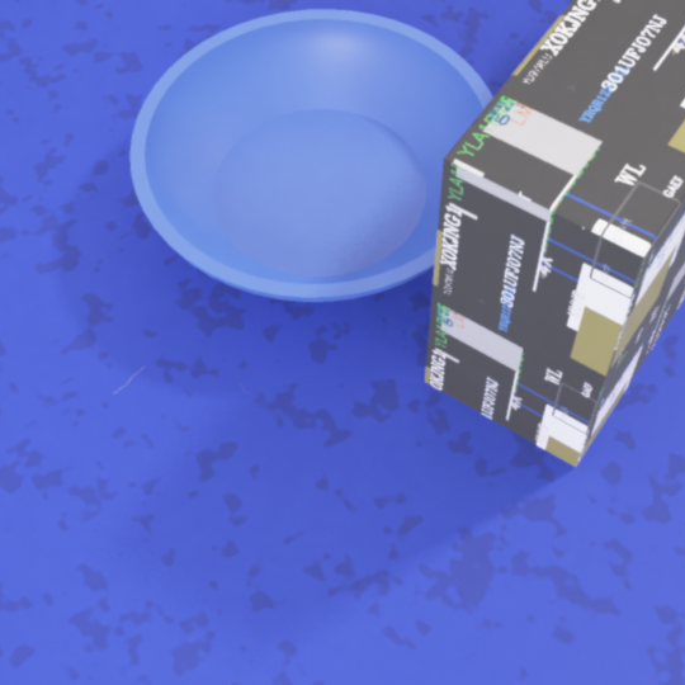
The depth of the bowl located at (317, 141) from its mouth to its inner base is 2.1 cm.
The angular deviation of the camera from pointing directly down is 32 degrees.
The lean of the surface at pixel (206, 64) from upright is 23 degrees.
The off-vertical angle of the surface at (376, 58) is 38 degrees.
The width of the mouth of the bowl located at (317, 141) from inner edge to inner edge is 9.9 cm.
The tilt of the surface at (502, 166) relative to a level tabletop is 0 degrees.
